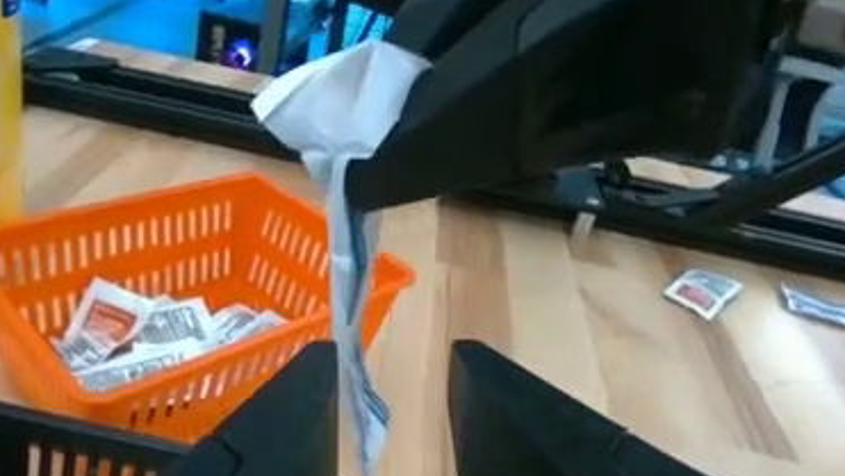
Which way is the black basket @ <19, 463> from the gripper, left or right? Format: JSON
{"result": "left"}
Which way should the end effector shift to line up with the orange basket @ <217, 240>, left or right? Format: JSON
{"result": "left"}
By how much should the gripper move forward to bring its tips level with the black basket @ <19, 463> in centimeters? Format: JSON
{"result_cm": 8.4}
would 12 cm of forward travel leave the gripper short of the orange basket @ <217, 240>
Format: JSON
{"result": true}
